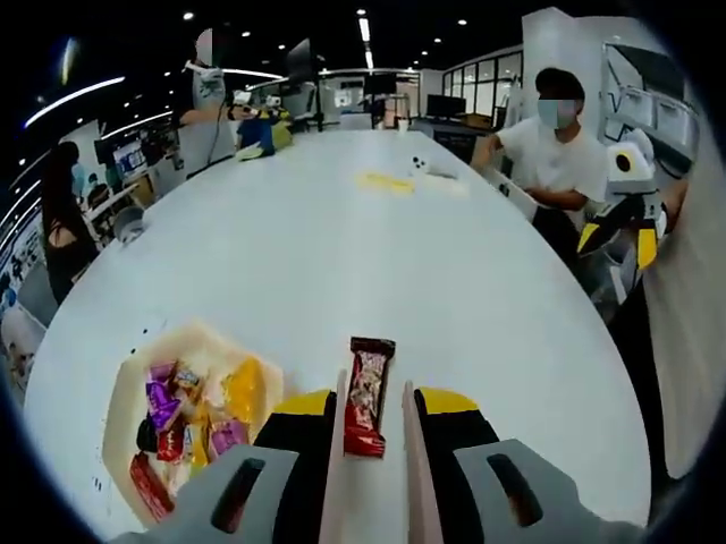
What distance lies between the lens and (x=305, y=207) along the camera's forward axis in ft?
1.399

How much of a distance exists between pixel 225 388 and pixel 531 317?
298mm

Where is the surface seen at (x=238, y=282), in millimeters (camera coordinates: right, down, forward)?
(-165, 5, 271)

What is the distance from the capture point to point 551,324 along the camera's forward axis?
0.692 ft

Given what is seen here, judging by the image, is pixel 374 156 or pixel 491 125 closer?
pixel 374 156

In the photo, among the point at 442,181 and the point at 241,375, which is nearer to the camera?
the point at 241,375

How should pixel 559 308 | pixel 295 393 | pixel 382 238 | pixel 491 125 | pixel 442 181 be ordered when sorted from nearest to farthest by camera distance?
pixel 295 393 < pixel 559 308 < pixel 382 238 < pixel 442 181 < pixel 491 125

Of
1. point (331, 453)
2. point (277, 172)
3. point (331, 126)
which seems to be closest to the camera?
point (331, 453)

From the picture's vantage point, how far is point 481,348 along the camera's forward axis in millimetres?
199

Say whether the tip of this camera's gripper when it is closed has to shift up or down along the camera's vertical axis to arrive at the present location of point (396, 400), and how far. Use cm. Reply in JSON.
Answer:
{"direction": "down", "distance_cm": 4.3}

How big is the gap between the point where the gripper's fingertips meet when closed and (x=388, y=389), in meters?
0.065

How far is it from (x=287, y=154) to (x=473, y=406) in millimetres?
1032

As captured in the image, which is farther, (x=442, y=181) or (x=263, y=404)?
(x=442, y=181)

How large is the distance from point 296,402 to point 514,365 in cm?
18.8

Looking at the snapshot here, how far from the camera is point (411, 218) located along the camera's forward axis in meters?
0.386

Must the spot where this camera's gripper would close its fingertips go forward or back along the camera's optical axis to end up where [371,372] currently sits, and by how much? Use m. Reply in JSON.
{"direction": "forward", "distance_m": 0.049}

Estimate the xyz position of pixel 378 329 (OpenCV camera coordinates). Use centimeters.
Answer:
(0.8, 4.7, 22.1)

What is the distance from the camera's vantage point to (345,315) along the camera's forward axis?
23.3 cm

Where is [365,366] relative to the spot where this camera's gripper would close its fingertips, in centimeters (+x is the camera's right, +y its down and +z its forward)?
(0.0, 1.7, 5.2)

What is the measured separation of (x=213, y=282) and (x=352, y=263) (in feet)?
0.620

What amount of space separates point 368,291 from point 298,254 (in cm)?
11.8

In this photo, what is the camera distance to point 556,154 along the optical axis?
2.105 ft

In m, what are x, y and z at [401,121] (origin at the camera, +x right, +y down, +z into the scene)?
(0.208, -1.047, 1.349)

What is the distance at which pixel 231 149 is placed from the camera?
1071 mm

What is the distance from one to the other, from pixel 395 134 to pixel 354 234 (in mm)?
1175

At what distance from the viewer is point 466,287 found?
26.1 cm

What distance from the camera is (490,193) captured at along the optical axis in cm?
49.7
